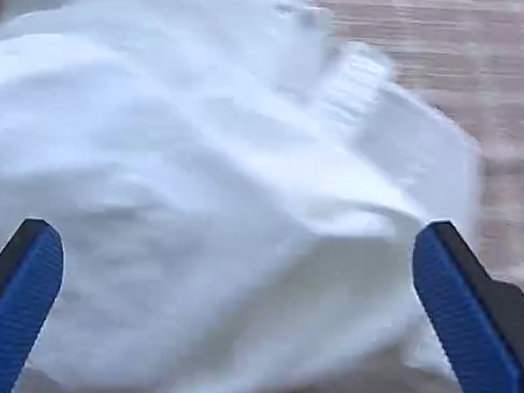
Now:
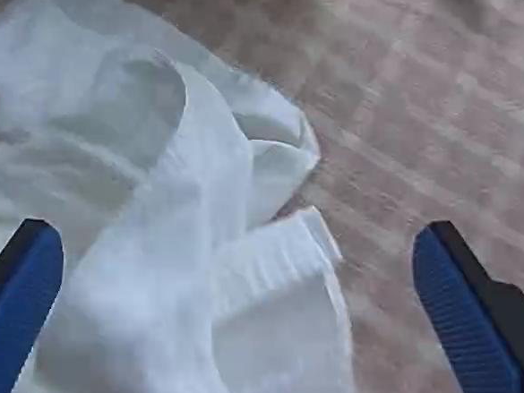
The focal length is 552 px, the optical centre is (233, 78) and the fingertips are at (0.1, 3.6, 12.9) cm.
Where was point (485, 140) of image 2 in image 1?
out of view
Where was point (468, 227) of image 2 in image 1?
[451, 13]
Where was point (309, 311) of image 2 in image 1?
[398, 113]
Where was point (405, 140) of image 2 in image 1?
out of view
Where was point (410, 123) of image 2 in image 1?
out of view
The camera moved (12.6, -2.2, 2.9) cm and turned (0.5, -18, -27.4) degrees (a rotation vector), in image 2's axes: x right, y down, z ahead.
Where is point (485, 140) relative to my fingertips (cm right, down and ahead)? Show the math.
In image 1: out of view, so can't triangulate
Depth ~ 28.6 cm
Right of the camera ~ 14.1 cm
Down from the camera ~ 3.5 cm
From the fingertips = (right, down, depth) - fingertips = (14.1, 3.5, 28.6) - (0.1, 3.6, 12.9) = (14.0, -0.1, 15.7) cm
Between the fingers? no
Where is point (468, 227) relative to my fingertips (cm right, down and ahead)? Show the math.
In image 1: (451, 13)
Lens distortion: large, but it has little effect on this depth
Corrected for the turn = (451, 13) rotated by (-0.5, 18, 27.4) degrees = (688, 182)
Parallax in x = 688 - 468 = 220 px
Pixels from centre = 688 - 233 = 455 px
Depth = (focal length * move right - pixels from centre * move ahead) / parallax = (552 * 12.6 - 455 * 2.9) / 220 = (6955.2 - 1319.5) / 220 = 5635.7 / 220 = 25.6 cm
Right of the camera ~ 11.9 cm
Down from the camera ~ 7.6 cm
From the fingertips = (right, down, depth) - fingertips = (11.9, 7.6, 25.6) - (0.1, 3.6, 12.9) = (11.8, 4.0, 12.7) cm
Between the fingers? no
